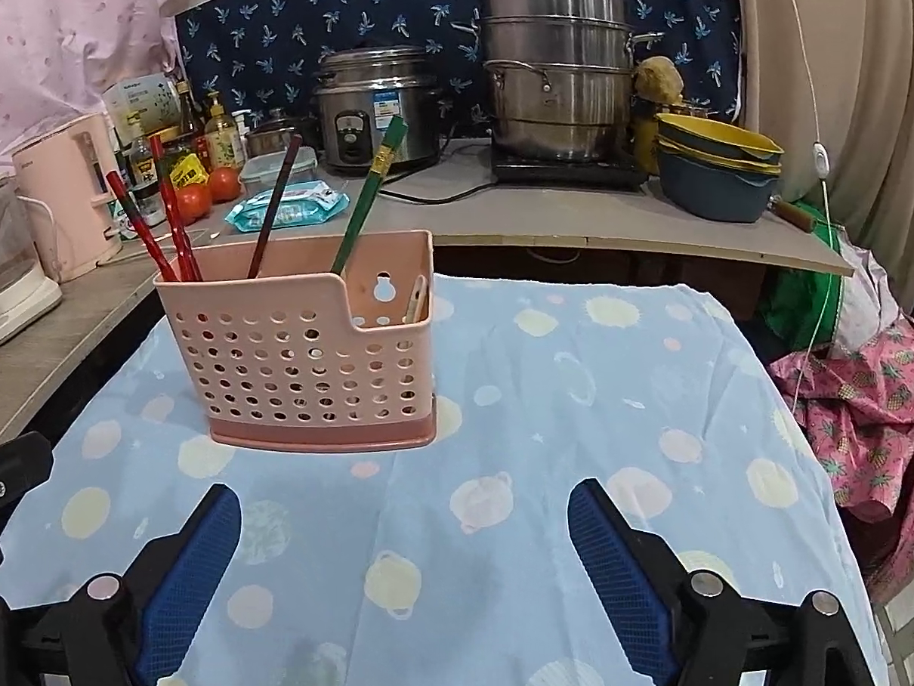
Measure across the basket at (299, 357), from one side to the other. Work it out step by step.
Physical span: about 16.1 cm
Edge pixels: (292, 237), (301, 451)
Span in the image = sqrt((301 - 292)^2 + (451 - 237)^2) = 214 px
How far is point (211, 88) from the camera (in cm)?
107.0
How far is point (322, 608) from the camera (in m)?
0.25
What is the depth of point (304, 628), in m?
0.24
